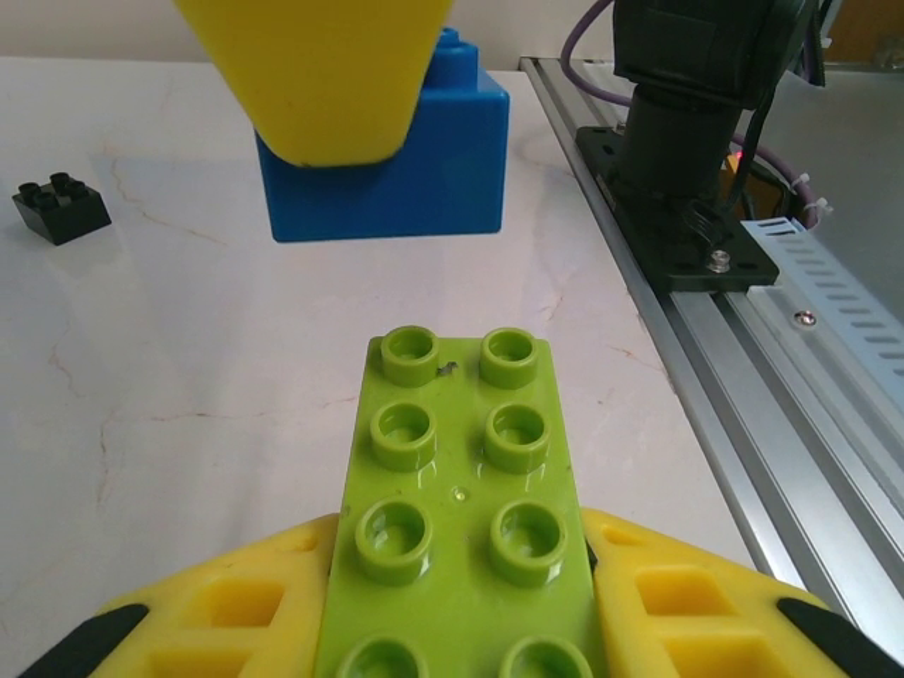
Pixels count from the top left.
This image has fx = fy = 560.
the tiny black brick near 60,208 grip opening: 0.04 meters
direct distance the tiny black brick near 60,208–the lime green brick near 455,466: 0.31 meters
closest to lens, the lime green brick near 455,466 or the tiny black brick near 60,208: the lime green brick
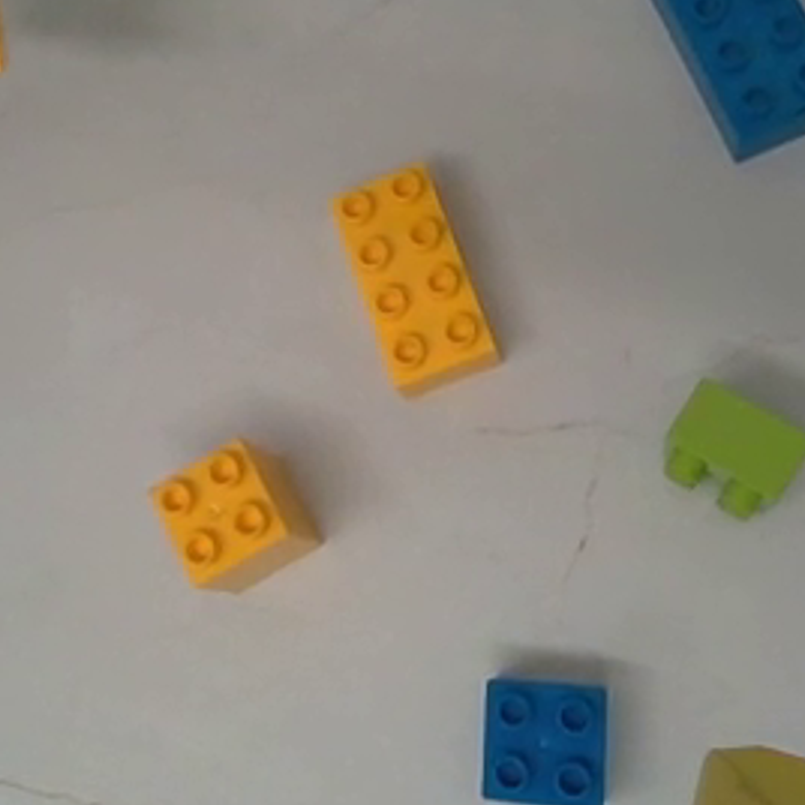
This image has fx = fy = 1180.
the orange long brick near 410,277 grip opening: 0.03 meters
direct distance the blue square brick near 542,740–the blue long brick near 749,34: 0.21 meters
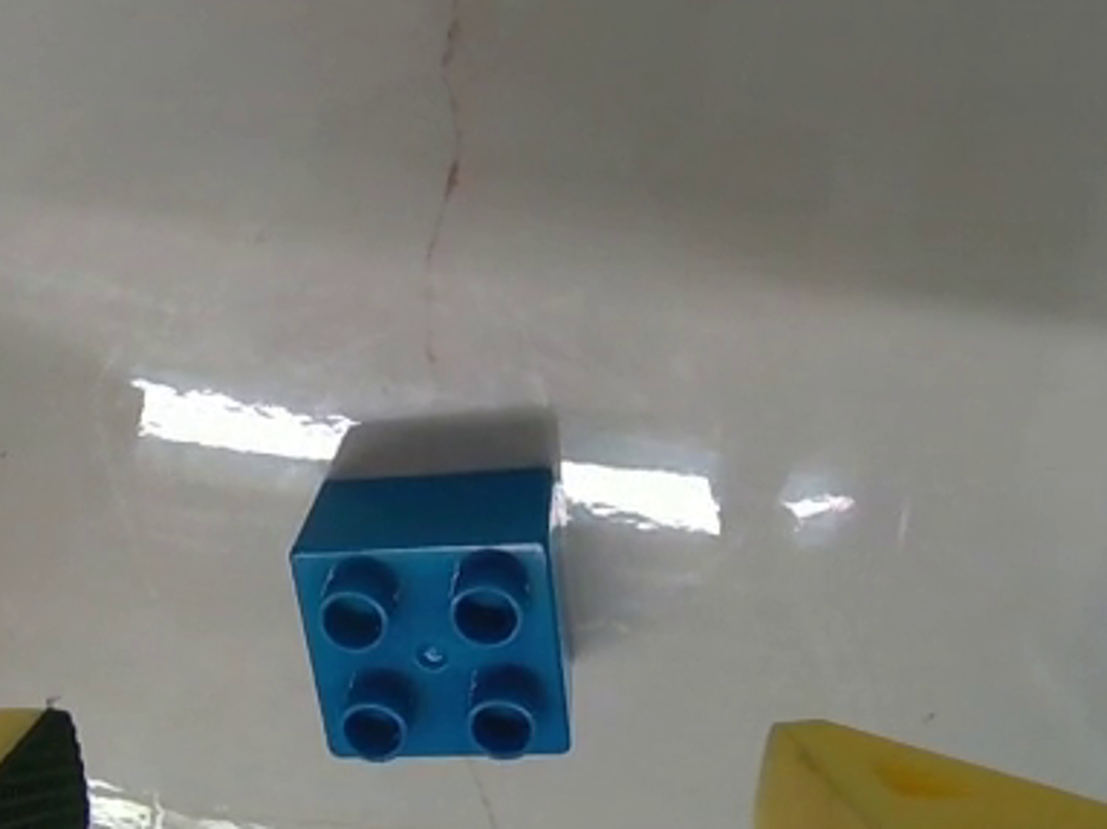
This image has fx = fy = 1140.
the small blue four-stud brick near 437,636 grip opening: 0.03 meters
